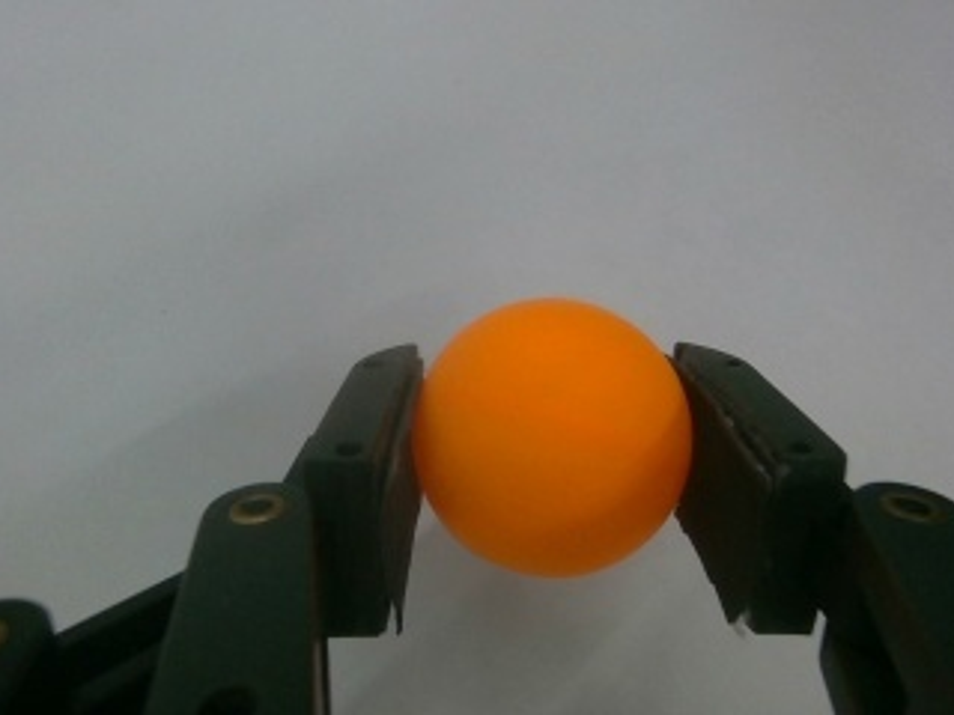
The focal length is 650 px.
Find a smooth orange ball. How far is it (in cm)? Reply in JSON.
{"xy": [550, 424], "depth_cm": 6.9}
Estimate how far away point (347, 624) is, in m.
0.074
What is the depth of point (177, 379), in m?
0.147
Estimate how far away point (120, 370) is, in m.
0.145
